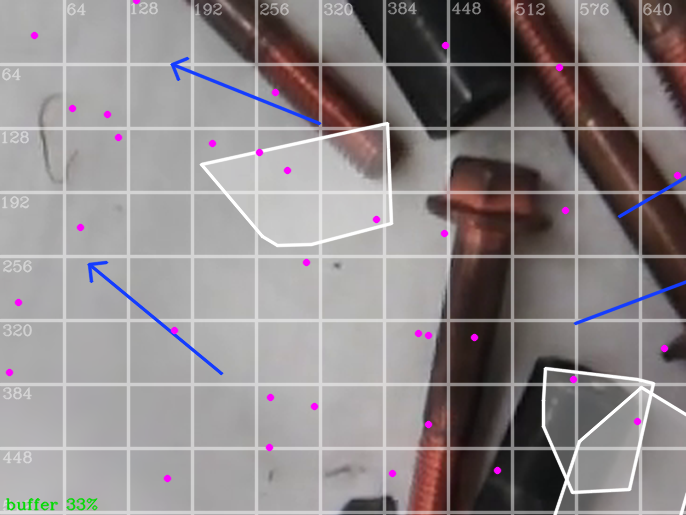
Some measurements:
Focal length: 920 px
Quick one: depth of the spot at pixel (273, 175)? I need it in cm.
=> 16.9 cm
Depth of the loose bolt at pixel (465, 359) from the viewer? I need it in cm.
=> 15.1 cm
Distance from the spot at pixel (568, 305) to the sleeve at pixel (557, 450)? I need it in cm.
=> 2.5 cm
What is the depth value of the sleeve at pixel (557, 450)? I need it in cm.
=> 14.3 cm
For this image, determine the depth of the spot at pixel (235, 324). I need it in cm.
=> 17.6 cm
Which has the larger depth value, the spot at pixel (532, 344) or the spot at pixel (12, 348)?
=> the spot at pixel (12, 348)
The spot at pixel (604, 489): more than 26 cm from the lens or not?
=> nope
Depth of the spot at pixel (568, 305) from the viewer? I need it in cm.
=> 15.3 cm
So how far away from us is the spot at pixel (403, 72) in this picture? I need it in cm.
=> 14.8 cm
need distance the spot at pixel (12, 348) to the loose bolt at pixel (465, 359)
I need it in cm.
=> 9.7 cm
